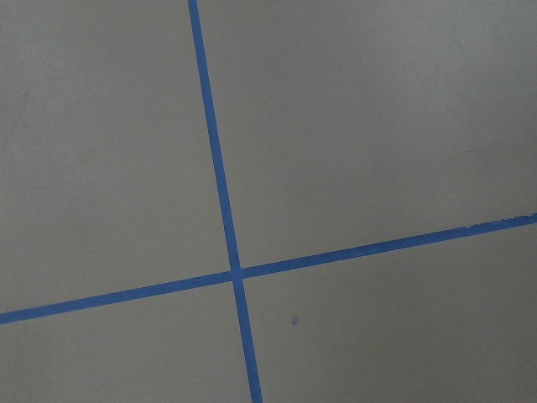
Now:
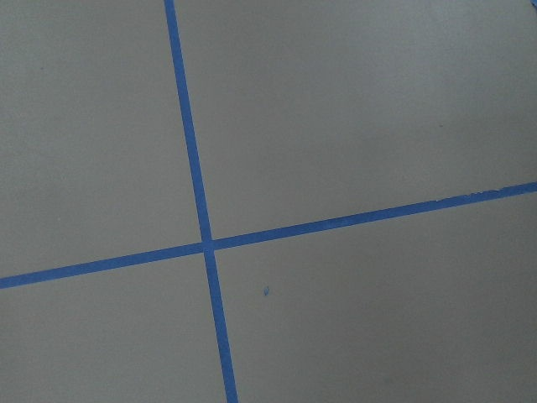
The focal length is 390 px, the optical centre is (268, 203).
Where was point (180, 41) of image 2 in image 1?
[208, 74]
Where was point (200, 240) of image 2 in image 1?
[228, 269]
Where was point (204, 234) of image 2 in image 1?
[232, 263]
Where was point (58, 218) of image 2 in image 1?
[92, 248]
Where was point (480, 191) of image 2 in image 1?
[510, 218]
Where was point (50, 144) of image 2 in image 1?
[85, 176]
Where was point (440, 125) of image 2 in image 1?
[468, 151]
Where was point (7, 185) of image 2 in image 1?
[45, 216]
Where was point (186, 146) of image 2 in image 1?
[215, 176]
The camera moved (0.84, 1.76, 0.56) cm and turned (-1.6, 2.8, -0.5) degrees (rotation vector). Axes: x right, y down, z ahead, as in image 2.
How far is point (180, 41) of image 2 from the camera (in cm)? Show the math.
In image 1: (208, 74)
Lens distortion: small
With the camera's turn undone = (208, 74) rotated by (1.6, -2.8, 0.5) degrees = (189, 60)
Shift in y = 60 - 41 = 19 px
Pixels from centre = 60 - 203 = -143 px
Depth = (focal length * move down - pixels from centre * move ahead) / shift = (390 * 1.76 - (-143) * 0.56) / 19 = (686.4 - (-80.08)) / 19 = 766.48 / 19 = 40.3 cm
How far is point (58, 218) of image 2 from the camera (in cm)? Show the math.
In image 1: (92, 248)
Lens distortion: small
With the camera's turn undone = (92, 248) rotated by (1.6, -2.8, 0.5) degrees = (69, 236)
Shift in y = 236 - 218 = 18 px
Pixels from centre = 236 - 203 = 33 px
Depth = (focal length * move down - pixels from centre * move ahead) / shift = (390 * 1.76 - 33 * 0.56) / 18 = (686.4 - 18.48) / 18 = 667.92 / 18 = 37.1 cm
